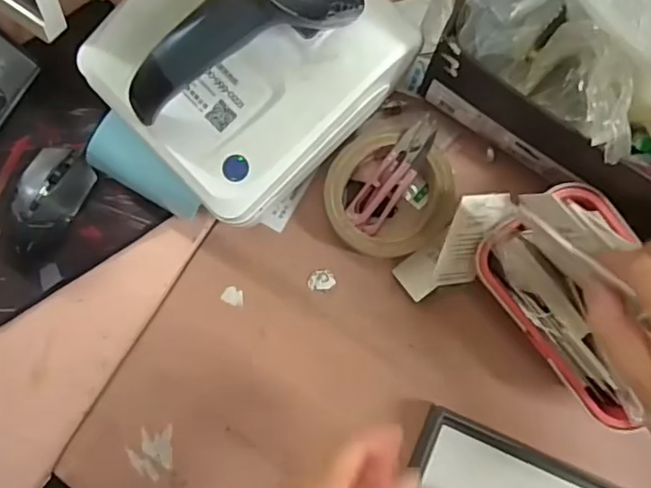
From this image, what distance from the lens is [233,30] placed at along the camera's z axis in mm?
326

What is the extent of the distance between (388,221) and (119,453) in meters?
0.310

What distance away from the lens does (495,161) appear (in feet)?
1.646

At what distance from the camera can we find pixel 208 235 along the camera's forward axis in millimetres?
504

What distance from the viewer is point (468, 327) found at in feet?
1.638

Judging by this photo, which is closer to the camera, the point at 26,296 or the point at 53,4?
the point at 53,4

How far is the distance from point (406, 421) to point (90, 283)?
29.8 centimetres

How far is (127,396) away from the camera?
0.498m

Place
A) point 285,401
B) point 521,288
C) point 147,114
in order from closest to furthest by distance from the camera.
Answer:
1. point 147,114
2. point 521,288
3. point 285,401

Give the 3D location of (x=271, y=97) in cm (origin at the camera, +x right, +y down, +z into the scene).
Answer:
(-3.7, -9.8, 37.8)

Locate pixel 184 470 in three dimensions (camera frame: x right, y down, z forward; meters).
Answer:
(-0.124, 0.195, 0.493)

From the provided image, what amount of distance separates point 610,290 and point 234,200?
0.755ft

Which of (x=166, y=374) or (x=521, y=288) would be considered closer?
(x=521, y=288)

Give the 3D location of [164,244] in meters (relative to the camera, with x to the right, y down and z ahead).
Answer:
(-0.146, 0.000, 0.499)

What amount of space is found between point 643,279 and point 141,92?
0.986 feet

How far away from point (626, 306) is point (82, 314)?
1.363 ft

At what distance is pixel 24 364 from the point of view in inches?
19.70

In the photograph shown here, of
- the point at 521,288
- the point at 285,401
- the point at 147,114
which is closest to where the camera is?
the point at 147,114

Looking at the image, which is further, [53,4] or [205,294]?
[205,294]

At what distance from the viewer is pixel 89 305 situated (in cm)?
50.0

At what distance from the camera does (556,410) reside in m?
0.495

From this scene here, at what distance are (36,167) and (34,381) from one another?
0.639 feet

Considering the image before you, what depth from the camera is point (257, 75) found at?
37.7 cm
